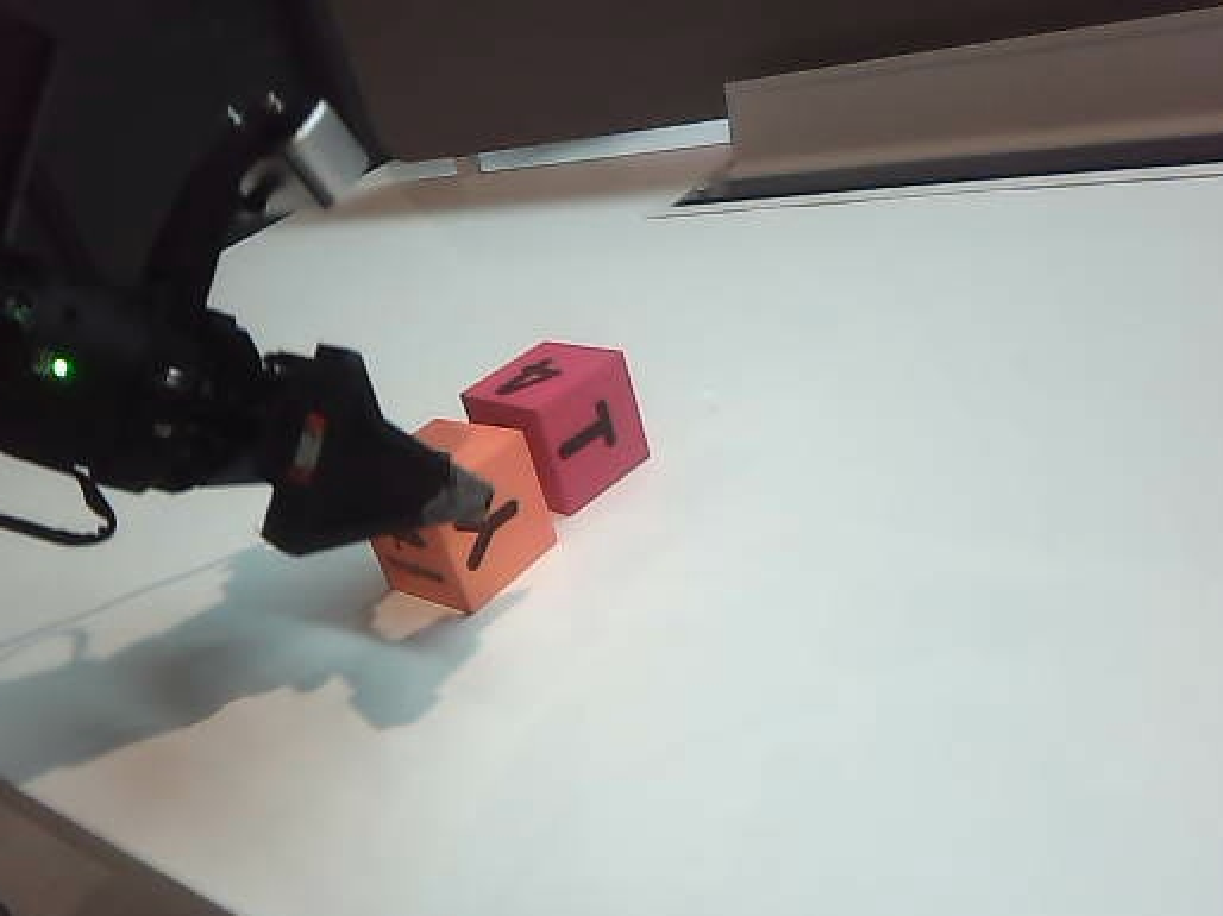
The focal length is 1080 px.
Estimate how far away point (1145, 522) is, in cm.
33.4
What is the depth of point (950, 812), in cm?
26.5
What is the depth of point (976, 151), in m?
0.68
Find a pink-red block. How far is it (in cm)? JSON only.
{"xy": [567, 393], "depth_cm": 42.3}
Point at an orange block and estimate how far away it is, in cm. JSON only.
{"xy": [455, 565], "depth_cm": 38.6}
